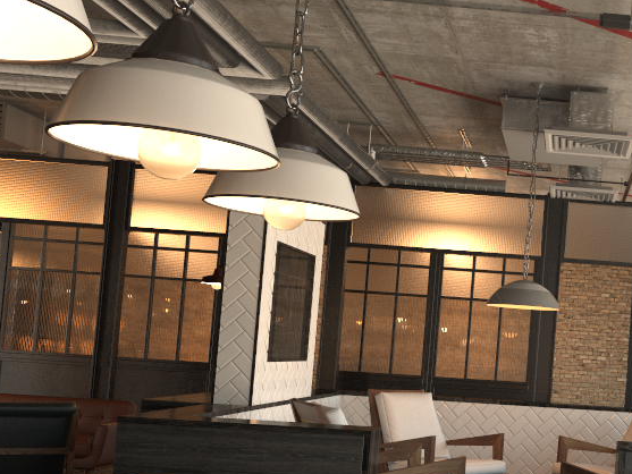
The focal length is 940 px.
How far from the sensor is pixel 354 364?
1004 cm

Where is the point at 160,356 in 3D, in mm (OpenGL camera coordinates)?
(-1482, -1230, -10536)

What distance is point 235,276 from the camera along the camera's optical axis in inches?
242

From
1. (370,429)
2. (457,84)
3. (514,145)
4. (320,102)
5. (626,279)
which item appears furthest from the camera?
(626,279)

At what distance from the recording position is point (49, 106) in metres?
9.44

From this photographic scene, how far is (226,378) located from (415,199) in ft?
11.4

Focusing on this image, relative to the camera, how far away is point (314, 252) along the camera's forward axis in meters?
7.19

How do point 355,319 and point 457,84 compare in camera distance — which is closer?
point 457,84

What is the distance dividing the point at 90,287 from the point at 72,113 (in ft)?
30.5

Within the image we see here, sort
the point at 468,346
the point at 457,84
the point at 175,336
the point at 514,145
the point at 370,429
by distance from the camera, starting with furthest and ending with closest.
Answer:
1. the point at 175,336
2. the point at 468,346
3. the point at 514,145
4. the point at 457,84
5. the point at 370,429

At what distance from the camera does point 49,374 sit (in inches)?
425

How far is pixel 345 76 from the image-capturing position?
705 cm

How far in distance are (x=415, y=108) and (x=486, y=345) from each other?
3.09 m

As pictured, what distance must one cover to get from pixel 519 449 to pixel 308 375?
1.93 m

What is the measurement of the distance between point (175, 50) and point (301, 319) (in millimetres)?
5279

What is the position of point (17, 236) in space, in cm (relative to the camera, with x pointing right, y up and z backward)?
(-282, -4, -1104)

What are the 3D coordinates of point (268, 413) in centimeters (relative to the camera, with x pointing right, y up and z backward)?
(-29, -112, -635)

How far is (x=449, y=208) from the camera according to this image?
8931 mm

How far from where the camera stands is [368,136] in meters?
8.95

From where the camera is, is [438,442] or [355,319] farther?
[355,319]

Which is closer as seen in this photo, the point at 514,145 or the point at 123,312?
the point at 514,145

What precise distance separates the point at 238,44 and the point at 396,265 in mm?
5079

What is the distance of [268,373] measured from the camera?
6298 millimetres
